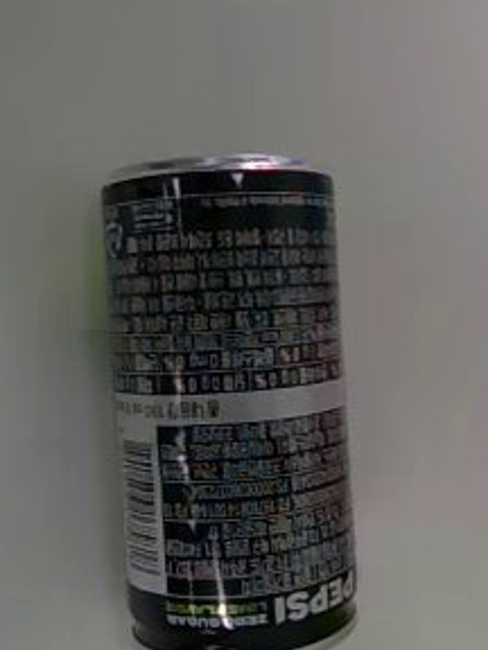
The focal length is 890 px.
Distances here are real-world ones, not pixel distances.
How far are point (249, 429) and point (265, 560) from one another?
0.027m

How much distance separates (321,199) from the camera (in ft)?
0.647

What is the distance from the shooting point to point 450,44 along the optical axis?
0.267 metres

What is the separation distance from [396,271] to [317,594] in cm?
10.6

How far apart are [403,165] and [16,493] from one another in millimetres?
140

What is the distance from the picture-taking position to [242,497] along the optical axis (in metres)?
0.184

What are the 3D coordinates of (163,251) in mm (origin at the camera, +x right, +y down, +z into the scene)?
(-16, -15, 187)

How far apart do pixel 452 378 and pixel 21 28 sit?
0.155 meters

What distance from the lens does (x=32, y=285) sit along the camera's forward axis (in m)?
0.212

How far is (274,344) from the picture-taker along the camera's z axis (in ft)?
0.610

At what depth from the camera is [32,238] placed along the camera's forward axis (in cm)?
21.2

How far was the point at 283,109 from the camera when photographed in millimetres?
242

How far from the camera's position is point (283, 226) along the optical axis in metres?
0.188

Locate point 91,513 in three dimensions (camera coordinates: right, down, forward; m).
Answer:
(-0.036, 0.045, 0.219)

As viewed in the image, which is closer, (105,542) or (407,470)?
(105,542)

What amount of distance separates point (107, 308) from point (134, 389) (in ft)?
0.071

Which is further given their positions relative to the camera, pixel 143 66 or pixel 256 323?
pixel 143 66

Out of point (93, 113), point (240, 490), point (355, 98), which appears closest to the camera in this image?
point (240, 490)

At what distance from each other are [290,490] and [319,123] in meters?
0.110

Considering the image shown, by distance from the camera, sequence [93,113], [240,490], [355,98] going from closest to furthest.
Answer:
[240,490], [93,113], [355,98]

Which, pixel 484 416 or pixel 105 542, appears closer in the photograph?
pixel 105 542

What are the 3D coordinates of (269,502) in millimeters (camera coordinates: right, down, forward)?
(6, 36, 184)

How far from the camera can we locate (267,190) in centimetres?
18.7
